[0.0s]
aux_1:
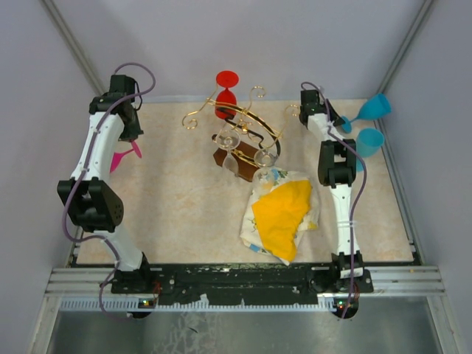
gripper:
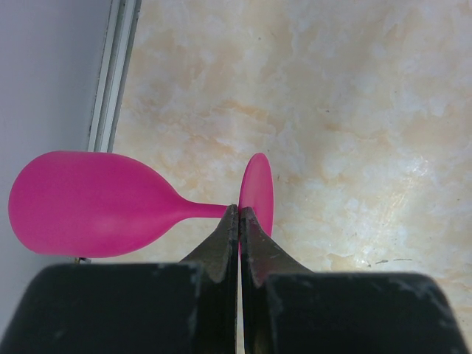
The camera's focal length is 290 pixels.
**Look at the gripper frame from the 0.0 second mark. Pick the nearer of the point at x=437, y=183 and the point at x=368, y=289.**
The point at x=368, y=289.

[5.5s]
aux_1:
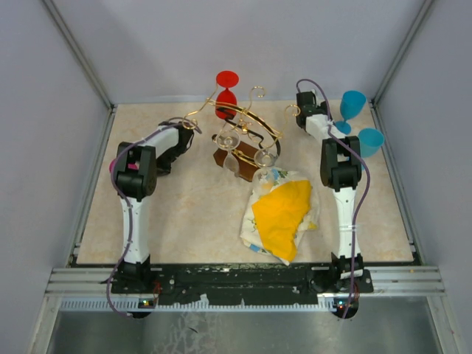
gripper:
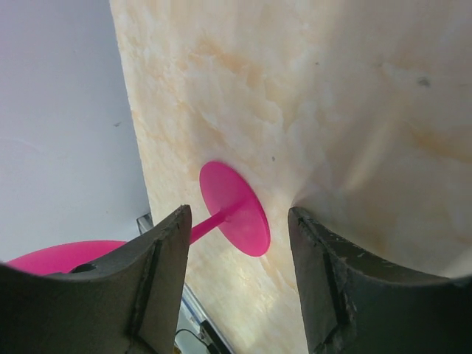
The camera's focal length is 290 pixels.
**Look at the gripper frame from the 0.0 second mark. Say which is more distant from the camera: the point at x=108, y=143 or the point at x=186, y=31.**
The point at x=108, y=143.

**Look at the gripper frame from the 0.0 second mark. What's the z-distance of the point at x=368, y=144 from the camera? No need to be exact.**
31 centimetres.

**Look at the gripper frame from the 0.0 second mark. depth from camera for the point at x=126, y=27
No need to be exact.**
33 centimetres.

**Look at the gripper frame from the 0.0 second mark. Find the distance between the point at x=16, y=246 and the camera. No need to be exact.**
38 centimetres.

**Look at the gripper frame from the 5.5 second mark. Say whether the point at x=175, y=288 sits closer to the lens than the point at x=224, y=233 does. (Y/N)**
Y.

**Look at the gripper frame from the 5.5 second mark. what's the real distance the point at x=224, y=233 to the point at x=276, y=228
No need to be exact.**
7 centimetres.

